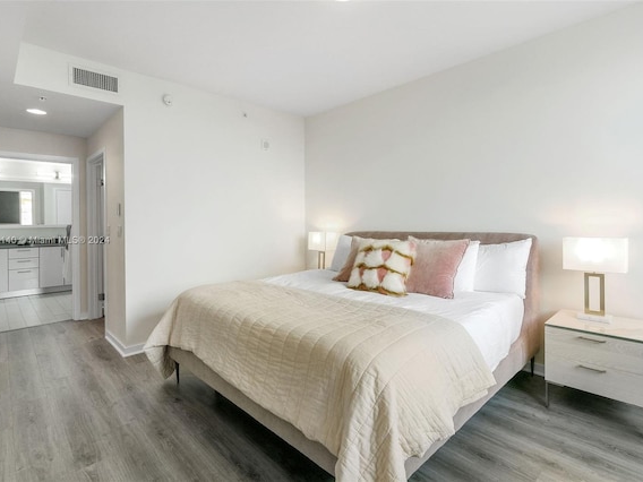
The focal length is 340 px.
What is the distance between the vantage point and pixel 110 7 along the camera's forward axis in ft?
7.55

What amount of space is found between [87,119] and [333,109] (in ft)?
8.95

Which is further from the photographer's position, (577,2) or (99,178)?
(99,178)

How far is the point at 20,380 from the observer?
2.78 m

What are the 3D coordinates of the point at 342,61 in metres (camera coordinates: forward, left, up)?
(3.12, -0.19, 1.63)

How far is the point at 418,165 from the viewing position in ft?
11.6

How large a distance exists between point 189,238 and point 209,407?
6.11 feet

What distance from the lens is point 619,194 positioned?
2.37 meters

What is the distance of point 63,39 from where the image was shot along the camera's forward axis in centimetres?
268

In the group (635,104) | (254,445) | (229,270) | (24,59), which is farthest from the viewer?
(229,270)

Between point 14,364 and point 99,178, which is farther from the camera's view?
point 99,178

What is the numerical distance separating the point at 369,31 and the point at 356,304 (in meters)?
2.06

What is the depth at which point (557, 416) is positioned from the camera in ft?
7.12

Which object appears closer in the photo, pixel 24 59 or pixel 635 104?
pixel 635 104

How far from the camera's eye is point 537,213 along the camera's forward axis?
2.76m

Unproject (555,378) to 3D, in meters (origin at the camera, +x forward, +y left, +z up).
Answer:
(2.21, -1.52, -0.89)

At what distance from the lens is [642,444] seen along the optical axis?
188 cm

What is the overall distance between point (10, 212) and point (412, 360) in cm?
841

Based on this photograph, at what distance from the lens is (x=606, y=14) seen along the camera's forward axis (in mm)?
2391

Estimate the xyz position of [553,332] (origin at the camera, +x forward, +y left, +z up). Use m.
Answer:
(2.21, -1.51, -0.59)

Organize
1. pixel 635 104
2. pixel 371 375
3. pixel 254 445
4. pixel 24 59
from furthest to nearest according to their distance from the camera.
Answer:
pixel 24 59 > pixel 635 104 > pixel 254 445 > pixel 371 375

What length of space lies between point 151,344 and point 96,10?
7.57 feet

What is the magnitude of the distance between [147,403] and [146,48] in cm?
274
